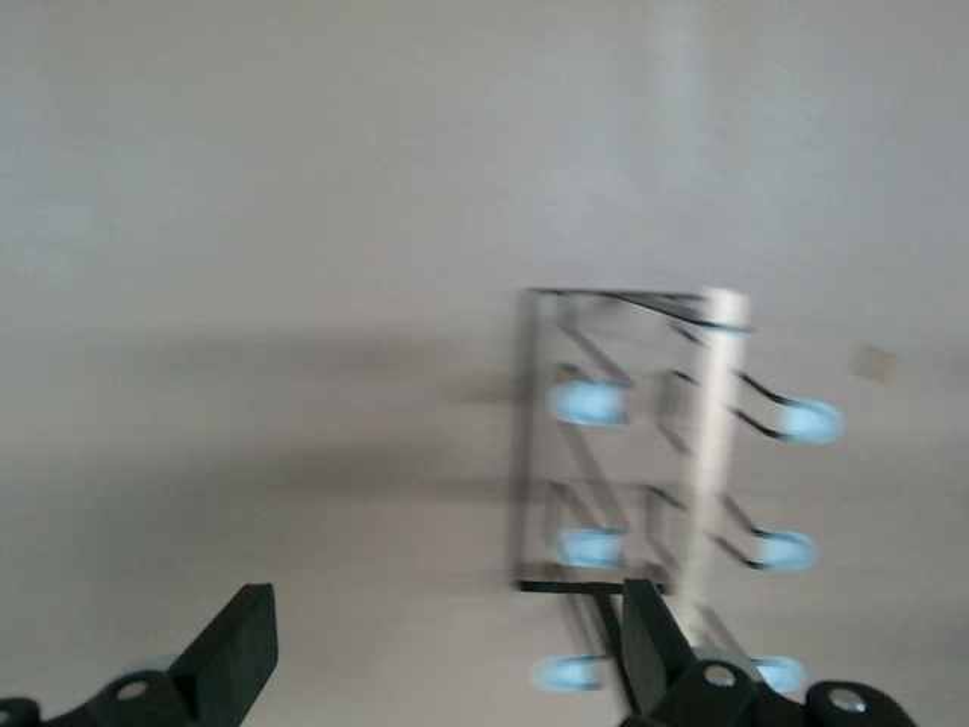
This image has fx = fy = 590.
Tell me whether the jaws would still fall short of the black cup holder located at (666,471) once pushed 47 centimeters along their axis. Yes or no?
no
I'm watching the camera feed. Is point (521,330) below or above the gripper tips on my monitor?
above
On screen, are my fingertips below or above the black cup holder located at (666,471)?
below
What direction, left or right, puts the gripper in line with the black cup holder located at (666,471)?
right
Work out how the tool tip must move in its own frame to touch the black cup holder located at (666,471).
14.1 centimeters right, 3.6 centimeters down and 26.7 centimeters forward
